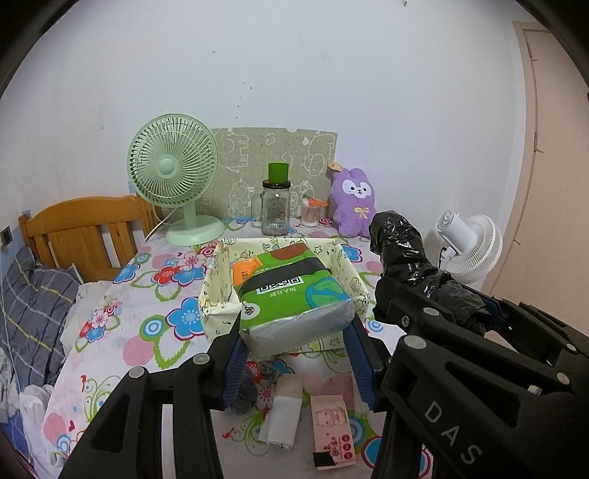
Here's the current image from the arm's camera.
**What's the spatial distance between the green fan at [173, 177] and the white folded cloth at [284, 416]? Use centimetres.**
approx. 45.9 centimetres

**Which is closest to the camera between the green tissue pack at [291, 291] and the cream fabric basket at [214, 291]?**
the green tissue pack

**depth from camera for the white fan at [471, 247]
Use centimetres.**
approx. 64.2 centimetres

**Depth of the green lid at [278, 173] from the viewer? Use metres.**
approx. 0.527 metres

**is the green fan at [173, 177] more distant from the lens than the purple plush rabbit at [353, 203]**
no

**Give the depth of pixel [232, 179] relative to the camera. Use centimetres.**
approx. 63.9 centimetres

